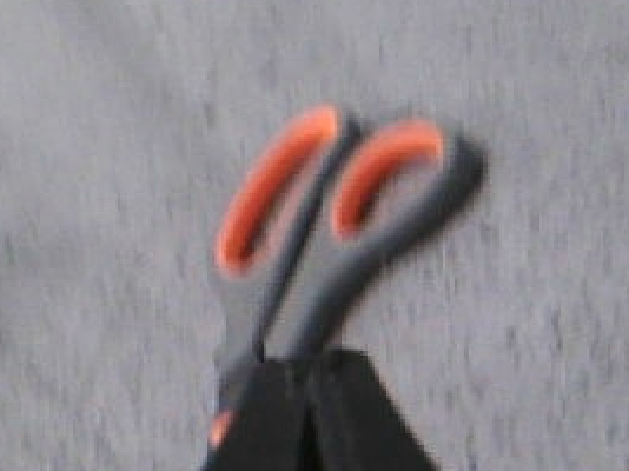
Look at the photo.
Determine whether the spot at (575, 184) or the spot at (502, 95) is closer to the camera.
The spot at (575, 184).
Where along the depth axis is the spot at (613, 224), counting from the camera?
Around 28.0 cm.
What's the depth of the spot at (144, 359) in this frame?
Around 33.7 cm.
Find the real distance, not the image one, between the spot at (613, 224) and the spot at (575, 184).
Around 2.1 cm.
Let me check the distance from the spot at (22, 441) to the spot at (502, 95).
Around 17.2 cm.
